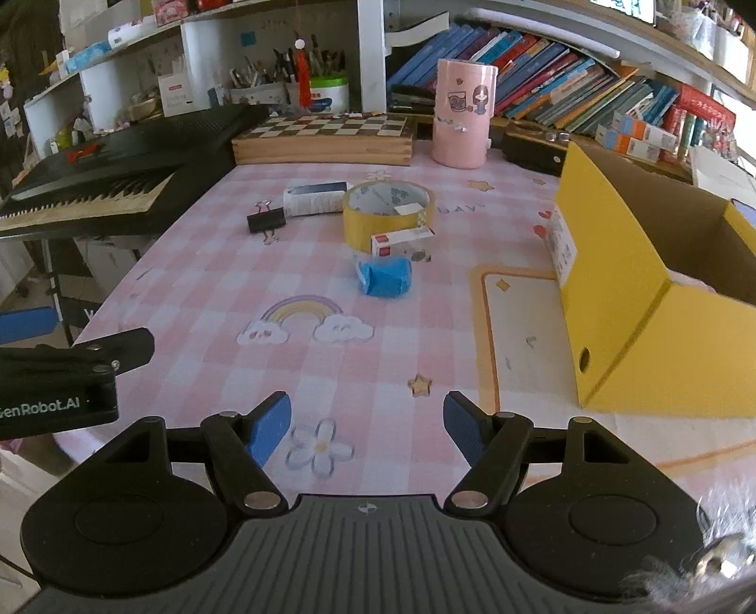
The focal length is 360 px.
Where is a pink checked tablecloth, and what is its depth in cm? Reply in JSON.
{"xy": [212, 284], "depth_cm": 31.3}
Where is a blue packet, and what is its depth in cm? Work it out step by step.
Location: (383, 277)
Endpoints: (359, 277), (411, 277)
Size in the image = 411 - 359 = 52 px
Real size ≈ 4.2 cm
Distance = focal length · real size / size in the image = 360 · 4.2 / 52 = 29.1 cm
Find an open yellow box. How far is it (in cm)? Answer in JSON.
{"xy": [652, 293], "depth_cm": 13.6}
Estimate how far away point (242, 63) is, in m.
0.699
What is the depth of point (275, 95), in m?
0.701
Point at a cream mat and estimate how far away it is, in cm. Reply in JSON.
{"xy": [519, 331], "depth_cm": 26.1}
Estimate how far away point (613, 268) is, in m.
0.186
